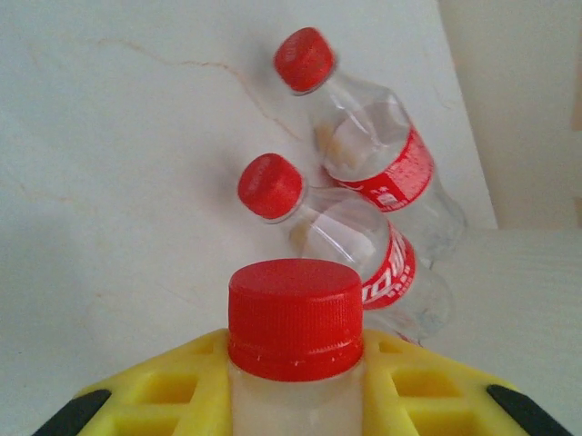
Q1. Rebuilding this photo as paper cutout layers, should the red printed label at (391, 282) be placed behind the red cap at (294, 308)?
(A) no
(B) yes
A1. (B) yes

Q2. A robot reported the red cap at (294, 308) as the less distant object compared with the white plastic bottle at (373, 150). Was that report accurate?
(A) yes
(B) no
A2. (A) yes

Q3. If the aim is to nudge the red cap at (294, 308) so it ends up nearer the red printed label at (391, 282), should the gripper contact the red cap at (294, 308) on its left or right side from the camera's perspective?
(A) left
(B) right
A3. (A) left

Q4. Should I advise someone starting from the red cap at (294, 308) to search to the right in the image for the red printed label at (391, 282)?
(A) yes
(B) no
A4. (A) yes

